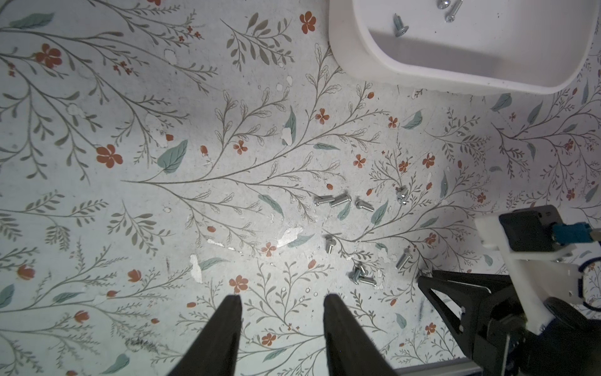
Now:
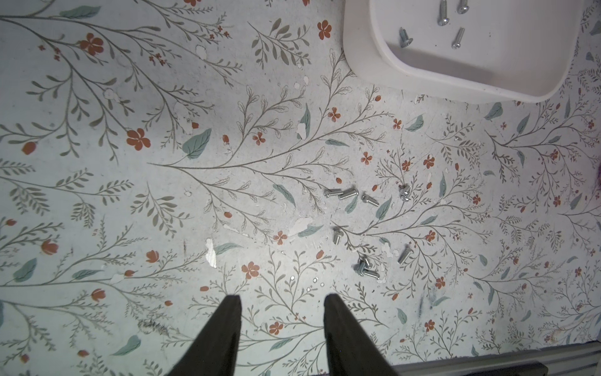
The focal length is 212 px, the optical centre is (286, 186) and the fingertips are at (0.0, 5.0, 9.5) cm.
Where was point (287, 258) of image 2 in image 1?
[277, 269]
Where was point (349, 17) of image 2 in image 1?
[334, 8]
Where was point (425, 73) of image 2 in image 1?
[419, 69]
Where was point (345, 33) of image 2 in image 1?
[330, 26]
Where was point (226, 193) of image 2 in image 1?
[208, 206]
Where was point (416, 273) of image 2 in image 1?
[415, 277]
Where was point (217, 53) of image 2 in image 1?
[189, 56]
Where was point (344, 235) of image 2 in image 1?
[337, 243]
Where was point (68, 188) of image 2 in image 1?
[39, 211]
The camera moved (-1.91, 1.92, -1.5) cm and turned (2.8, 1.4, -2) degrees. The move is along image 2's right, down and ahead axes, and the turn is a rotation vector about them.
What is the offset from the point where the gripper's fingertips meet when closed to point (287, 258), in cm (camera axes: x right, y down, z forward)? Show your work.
Match in image 1: (277, 269)
Lens distortion: small
With the camera's turn undone = (277, 269) rotated by (-2.8, -1.4, 2) degrees = (268, 281)
Disparity in y = 281 - 258 = 23 px
Pixels from centre = 281 - 186 = 95 px
Depth = (focal length × move down - pixels from centre × move ahead) / disparity = (212 × 1.92 - 95 × (-1.5)) / 23 = (407.04 - (-142.5)) / 23 = 549.54 / 23 = 23.9 cm
Right of the camera ≈ 0.1 cm
Down from the camera ≈ 7.6 cm
Offset = (right, down, depth) - fingertips = (0.1, 7.6, 23.9) - (0.0, 5.0, 9.5) = (0.1, 2.6, 14.4) cm
If I closed now, would that point be between the fingertips? no
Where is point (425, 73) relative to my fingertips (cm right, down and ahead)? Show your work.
Match in image 1: (419, 69)
Lens distortion: small
With the camera's turn undone = (419, 69) rotated by (-2.8, -1.4, 2) degrees = (412, 88)
Disparity in y = 88 - 73 = 15 px
Pixels from centre = 88 - 186 = -98 px
Depth = (focal length × move down - pixels from centre × move ahead) / disparity = (212 × 1.92 - (-98) × (-1.5)) / 15 = (407.04 - 147) / 15 = 260.04 / 15 = 17.3 cm
Right of the camera ≈ 11.5 cm
Down from the camera ≈ -8.7 cm
Offset = (right, down, depth) - fingertips = (11.5, -8.7, 17.3) - (0.0, 5.0, 9.5) = (11.5, -13.7, 7.8) cm
If I closed now, would that point be between the fingertips? no
